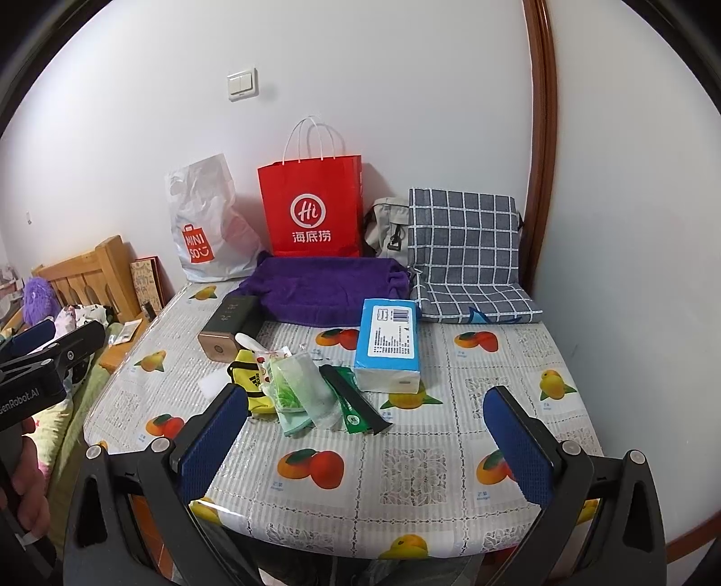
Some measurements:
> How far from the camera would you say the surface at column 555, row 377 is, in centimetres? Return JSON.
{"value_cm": 38.3}
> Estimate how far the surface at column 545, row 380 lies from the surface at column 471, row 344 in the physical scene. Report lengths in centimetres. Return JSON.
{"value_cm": 15.1}
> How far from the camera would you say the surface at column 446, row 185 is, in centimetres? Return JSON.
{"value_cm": 67.9}
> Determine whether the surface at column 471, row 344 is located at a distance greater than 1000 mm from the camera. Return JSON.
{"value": false}
